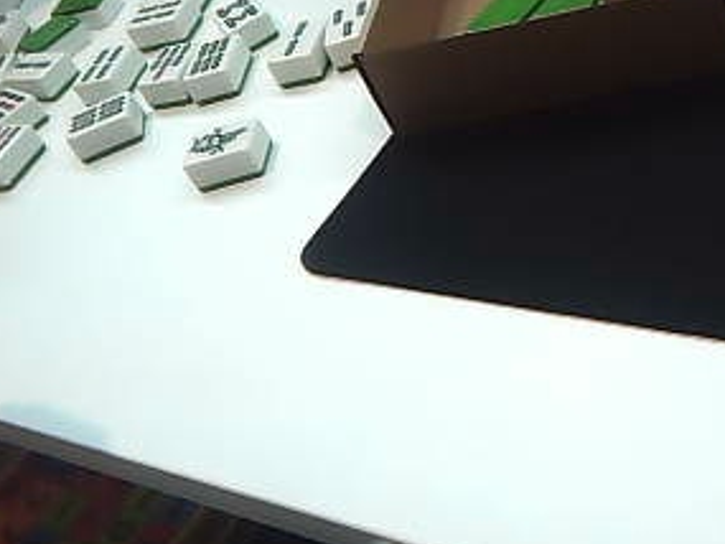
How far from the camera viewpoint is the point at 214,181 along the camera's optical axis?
69.6 cm

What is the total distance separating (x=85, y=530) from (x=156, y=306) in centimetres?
88.3

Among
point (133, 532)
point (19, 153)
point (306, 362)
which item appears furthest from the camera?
point (133, 532)

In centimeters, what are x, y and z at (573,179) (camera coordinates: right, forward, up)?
(10.3, 56.1, 4.5)

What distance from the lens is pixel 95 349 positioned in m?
0.636

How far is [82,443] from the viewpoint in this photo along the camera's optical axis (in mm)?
588

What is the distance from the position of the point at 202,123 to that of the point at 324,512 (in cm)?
34.7

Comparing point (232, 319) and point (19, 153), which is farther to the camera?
point (19, 153)

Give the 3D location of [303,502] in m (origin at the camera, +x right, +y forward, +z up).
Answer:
(-0.023, 0.498, -0.095)

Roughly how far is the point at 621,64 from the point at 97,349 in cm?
31.0

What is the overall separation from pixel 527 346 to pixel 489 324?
27mm

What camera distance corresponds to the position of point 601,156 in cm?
56.4

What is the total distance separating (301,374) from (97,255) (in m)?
0.204

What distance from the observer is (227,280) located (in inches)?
24.75

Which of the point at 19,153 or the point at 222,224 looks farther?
the point at 19,153

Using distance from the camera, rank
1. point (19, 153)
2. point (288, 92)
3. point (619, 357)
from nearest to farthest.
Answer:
1. point (619, 357)
2. point (288, 92)
3. point (19, 153)

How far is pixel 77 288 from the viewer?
26.99 inches

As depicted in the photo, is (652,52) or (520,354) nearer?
(520,354)

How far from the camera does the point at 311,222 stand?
0.634 m

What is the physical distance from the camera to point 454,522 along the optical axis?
0.455 meters

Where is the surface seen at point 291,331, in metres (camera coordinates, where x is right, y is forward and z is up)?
(-0.034, 0.577, -0.029)

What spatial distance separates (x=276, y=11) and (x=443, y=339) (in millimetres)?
394

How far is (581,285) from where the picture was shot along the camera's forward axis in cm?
50.9
